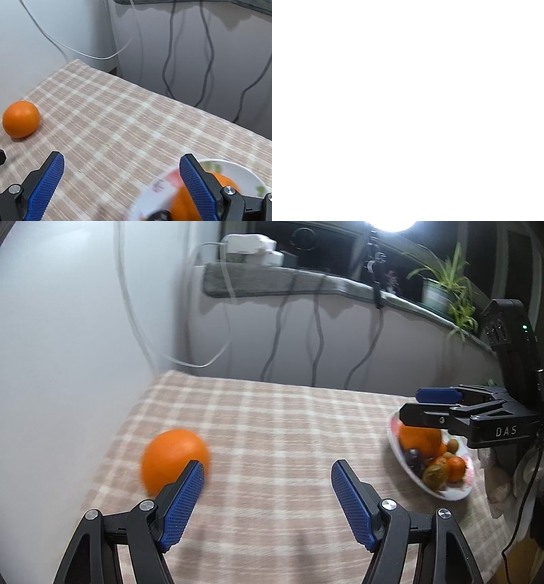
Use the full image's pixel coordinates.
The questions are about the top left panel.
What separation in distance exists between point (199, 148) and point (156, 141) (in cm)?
6.5

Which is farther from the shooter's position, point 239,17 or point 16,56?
point 16,56

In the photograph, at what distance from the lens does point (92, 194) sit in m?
0.194

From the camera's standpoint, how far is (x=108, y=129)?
261mm

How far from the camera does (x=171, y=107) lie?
0.283 m

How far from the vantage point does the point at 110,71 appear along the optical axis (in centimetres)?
59.6

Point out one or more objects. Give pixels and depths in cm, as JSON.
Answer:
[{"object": "checked tablecloth", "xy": [119, 128], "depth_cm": 26.0}, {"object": "lone orange", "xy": [21, 119], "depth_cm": 23.4}]

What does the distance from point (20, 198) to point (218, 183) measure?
0.100 m

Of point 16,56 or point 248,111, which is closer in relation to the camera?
point 16,56

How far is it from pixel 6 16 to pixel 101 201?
38.4 centimetres

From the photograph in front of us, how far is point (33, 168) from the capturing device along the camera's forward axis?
0.219 metres

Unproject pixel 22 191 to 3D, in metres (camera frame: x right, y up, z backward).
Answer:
(-0.053, -0.040, -0.061)

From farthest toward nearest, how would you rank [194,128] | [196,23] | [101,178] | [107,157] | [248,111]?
[248,111]
[196,23]
[194,128]
[107,157]
[101,178]

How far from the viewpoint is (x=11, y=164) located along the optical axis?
22.0 cm

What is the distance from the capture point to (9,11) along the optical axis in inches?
9.24

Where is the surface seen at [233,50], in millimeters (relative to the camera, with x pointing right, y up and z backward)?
(226, 134, -329)

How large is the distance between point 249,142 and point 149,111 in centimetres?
17.4

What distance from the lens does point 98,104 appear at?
30.4 centimetres
